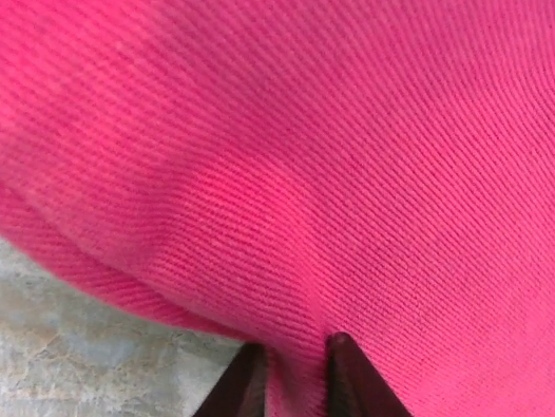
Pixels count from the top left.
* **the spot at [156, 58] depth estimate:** 6.8 cm
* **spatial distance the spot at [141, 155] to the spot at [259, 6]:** 3.2 cm
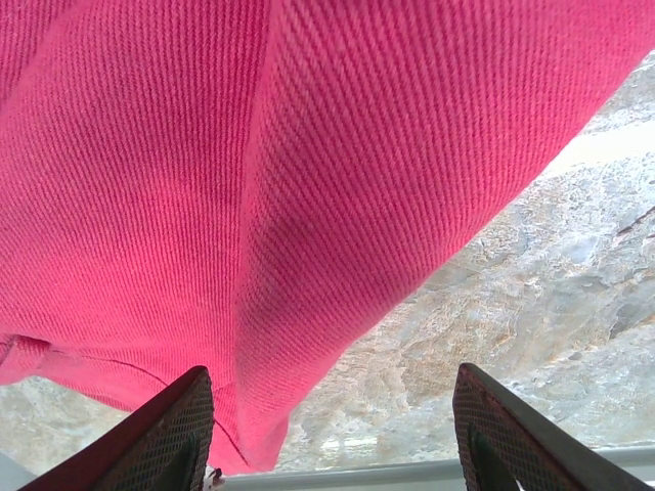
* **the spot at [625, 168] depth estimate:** 11.7 cm
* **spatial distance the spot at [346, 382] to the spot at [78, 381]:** 12.3 cm
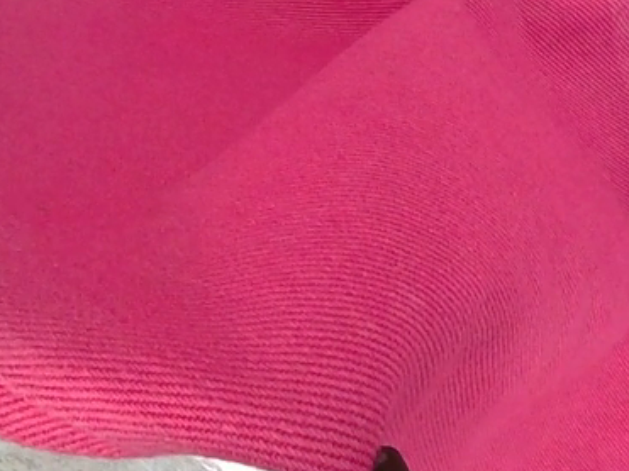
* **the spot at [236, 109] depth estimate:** 23.2 cm
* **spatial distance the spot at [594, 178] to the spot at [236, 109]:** 11.9 cm
